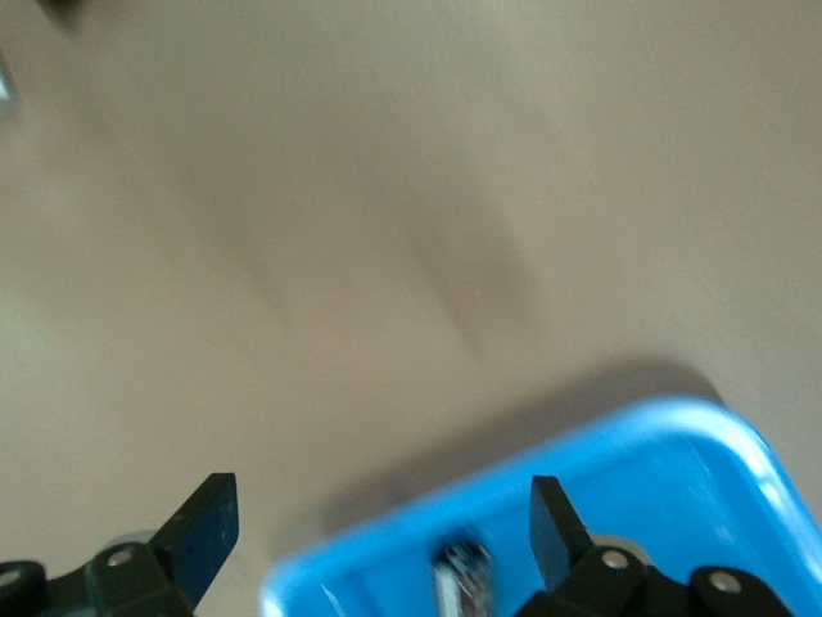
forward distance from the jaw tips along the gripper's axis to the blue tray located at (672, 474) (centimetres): 6.3
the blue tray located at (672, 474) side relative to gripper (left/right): right
